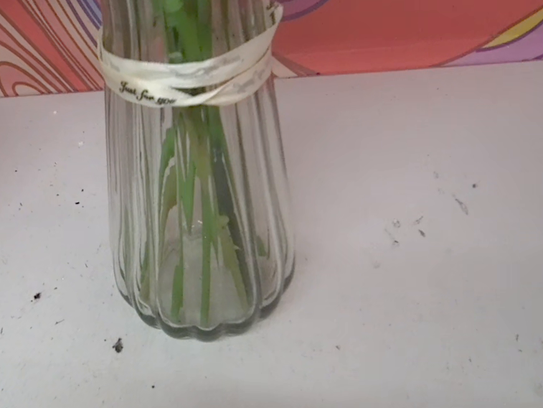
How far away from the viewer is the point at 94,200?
1.164 feet

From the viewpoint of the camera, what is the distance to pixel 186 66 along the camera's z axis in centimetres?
18.2

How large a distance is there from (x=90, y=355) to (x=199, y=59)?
167mm

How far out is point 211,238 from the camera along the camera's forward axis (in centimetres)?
23.3

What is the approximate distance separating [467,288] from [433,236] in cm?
3.8

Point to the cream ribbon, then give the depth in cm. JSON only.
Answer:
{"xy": [218, 72], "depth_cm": 18.7}

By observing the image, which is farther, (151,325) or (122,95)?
(151,325)

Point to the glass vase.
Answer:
[196,253]

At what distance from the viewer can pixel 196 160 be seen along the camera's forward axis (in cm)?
21.0

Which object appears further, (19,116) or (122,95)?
(19,116)

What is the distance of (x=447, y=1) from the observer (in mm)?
485

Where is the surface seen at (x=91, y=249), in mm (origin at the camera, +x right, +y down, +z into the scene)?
(-125, 29, 318)

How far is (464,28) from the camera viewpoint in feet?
1.638

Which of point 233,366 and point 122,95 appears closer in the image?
point 122,95

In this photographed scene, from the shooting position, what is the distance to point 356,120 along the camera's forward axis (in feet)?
1.409

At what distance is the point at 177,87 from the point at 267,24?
43mm

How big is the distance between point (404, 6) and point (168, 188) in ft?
1.123

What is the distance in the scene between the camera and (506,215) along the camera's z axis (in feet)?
1.157

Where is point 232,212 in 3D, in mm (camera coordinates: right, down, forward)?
(-20, 4, 233)
